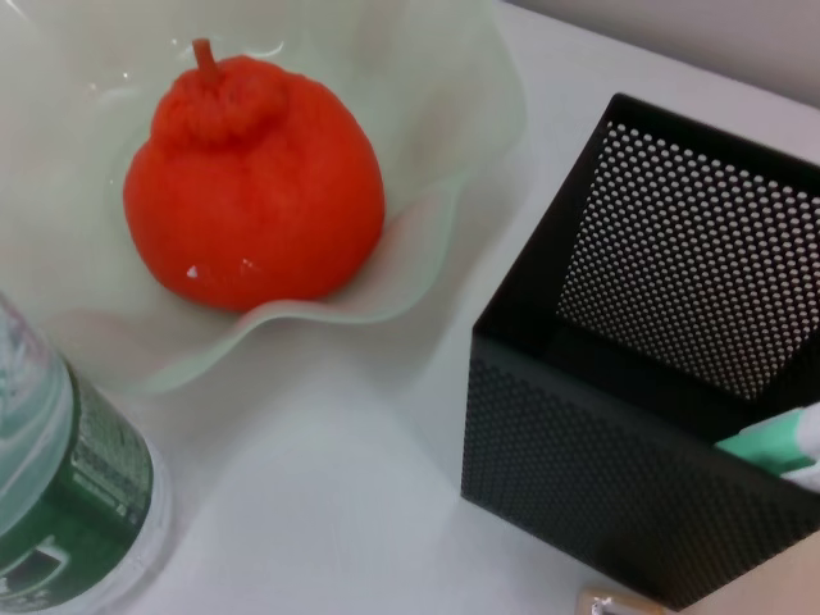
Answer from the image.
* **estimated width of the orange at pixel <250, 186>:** 0.08 meters.
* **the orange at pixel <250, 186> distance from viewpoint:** 0.24 meters.
